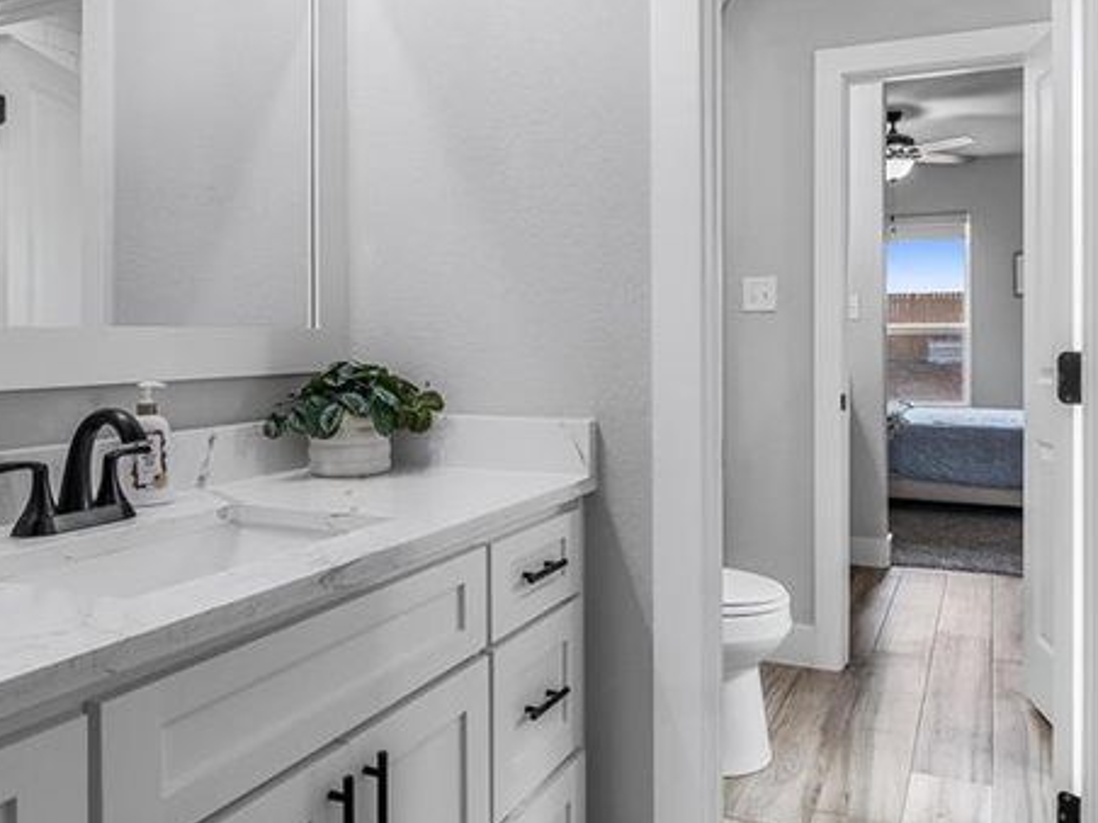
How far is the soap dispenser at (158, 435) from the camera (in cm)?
150.6
